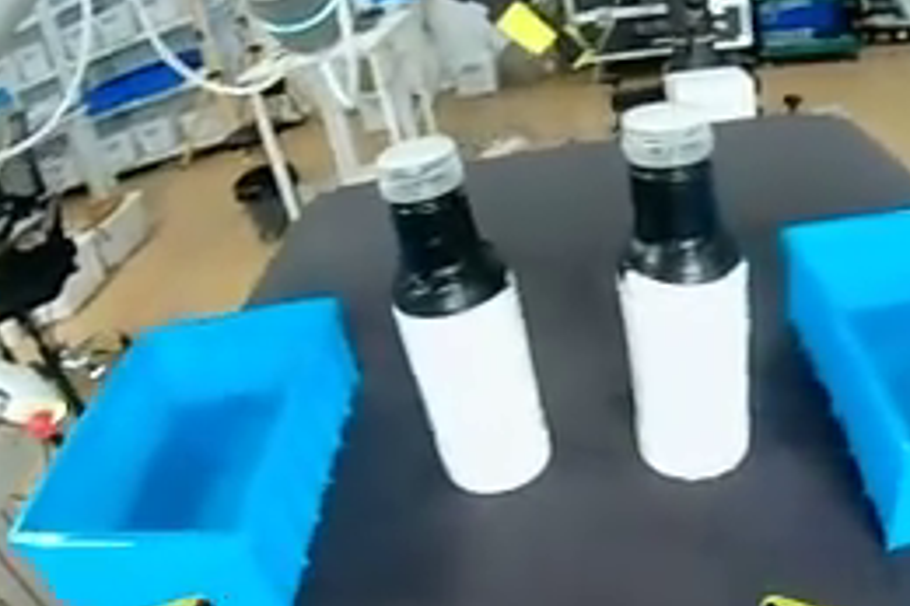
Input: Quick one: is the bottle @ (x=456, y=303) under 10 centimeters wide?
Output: Yes.
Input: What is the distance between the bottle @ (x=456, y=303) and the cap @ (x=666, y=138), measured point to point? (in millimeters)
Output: ~124 millimeters
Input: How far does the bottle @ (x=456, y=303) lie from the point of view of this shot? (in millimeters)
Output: Somewhere near 352 millimeters.
